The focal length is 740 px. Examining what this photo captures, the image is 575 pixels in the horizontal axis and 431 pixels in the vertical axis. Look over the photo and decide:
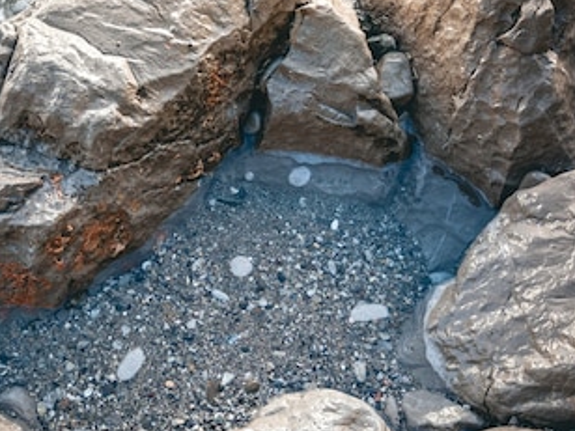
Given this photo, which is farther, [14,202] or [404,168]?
[404,168]

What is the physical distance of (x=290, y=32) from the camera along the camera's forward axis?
3847mm

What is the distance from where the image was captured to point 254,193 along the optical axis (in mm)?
3953

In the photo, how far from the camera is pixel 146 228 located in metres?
3.67

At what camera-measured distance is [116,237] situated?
3554 millimetres

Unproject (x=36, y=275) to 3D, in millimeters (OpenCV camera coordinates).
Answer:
(-1176, 280, 3366)

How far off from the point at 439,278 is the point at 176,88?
1.65 metres

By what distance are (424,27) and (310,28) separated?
60cm

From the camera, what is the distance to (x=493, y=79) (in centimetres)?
369

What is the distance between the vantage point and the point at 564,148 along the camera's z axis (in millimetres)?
3732

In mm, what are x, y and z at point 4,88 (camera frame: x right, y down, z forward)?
(-1327, -595, 3331)

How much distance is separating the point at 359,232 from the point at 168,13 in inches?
58.8

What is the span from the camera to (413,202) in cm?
401

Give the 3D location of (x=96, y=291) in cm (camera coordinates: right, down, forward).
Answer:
(-95, 38, 360)

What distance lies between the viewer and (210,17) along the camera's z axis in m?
3.58

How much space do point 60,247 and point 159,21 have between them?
1188mm

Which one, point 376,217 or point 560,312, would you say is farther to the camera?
point 376,217

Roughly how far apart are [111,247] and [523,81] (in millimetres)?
2165

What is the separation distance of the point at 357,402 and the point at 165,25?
1.98m

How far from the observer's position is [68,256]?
3404mm
